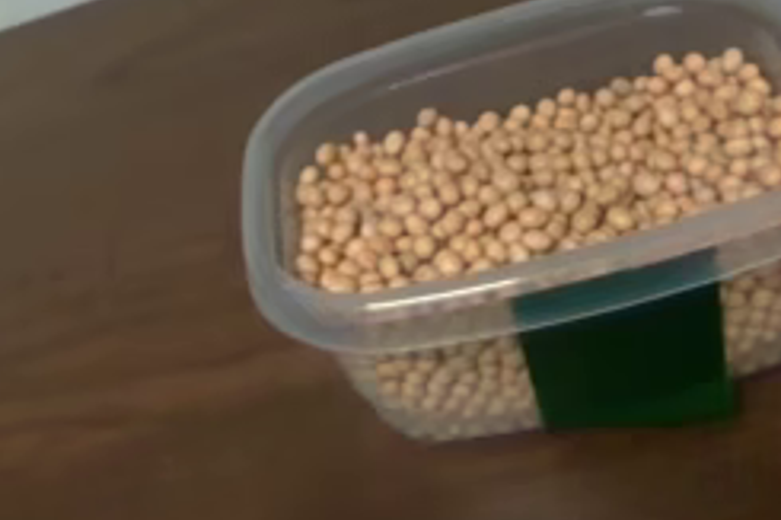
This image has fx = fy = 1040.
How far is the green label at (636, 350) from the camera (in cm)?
24.2
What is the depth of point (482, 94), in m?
0.317
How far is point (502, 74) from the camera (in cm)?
31.5
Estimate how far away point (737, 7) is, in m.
0.290
